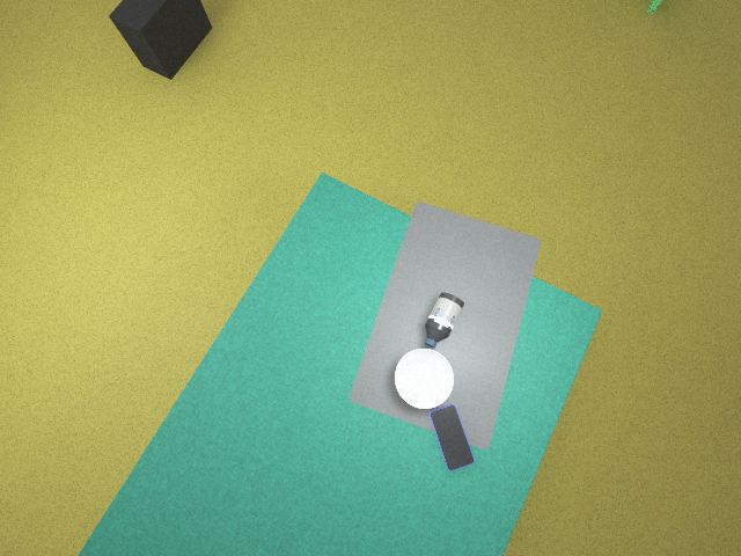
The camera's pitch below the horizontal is 74°.
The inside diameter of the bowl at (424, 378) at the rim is 14 cm.
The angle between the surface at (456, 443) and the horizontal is 0°.
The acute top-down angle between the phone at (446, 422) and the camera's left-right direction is 73°.
